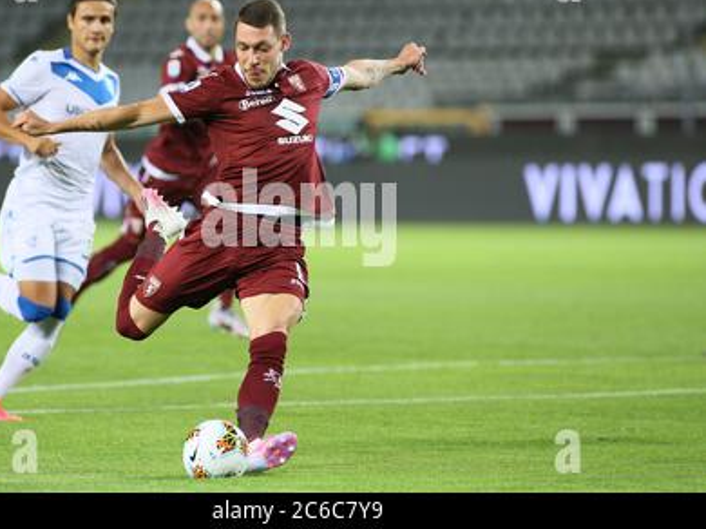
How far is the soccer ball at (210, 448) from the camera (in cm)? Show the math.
Edges: (182, 448), (247, 448)
Real size ≈ 26.6 cm
Apparent size = 247 − 182 = 65 px
Focal length ≈ 3470 px
Distance from the camera = focal length × real size ÷ apparent size = 3470 × 26.6 ÷ 65 = 1420.0 cm
